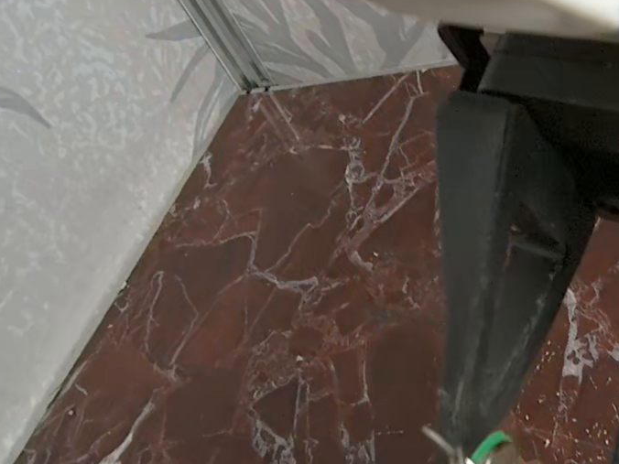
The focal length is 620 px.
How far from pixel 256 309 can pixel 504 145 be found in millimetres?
466

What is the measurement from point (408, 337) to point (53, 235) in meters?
0.386

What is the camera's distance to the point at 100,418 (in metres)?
0.590

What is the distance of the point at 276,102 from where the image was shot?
78.1 centimetres

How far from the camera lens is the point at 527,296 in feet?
0.496

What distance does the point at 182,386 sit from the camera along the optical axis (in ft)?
1.846

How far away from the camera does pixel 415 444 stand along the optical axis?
1.373 feet

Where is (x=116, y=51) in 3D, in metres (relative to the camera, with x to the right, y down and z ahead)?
(-0.198, -0.187, 0.748)

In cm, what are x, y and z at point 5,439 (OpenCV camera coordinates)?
(-24.8, 16.6, 63.3)

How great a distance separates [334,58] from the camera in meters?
0.828

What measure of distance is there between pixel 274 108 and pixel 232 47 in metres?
0.132

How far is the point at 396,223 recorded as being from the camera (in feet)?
1.821

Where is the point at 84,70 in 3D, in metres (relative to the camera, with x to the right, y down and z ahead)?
(-0.220, -0.160, 0.719)

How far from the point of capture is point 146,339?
62.3 centimetres

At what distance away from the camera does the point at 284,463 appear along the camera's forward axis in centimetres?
46.5

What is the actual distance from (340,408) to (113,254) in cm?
34.9

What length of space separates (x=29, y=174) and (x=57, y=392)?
192mm
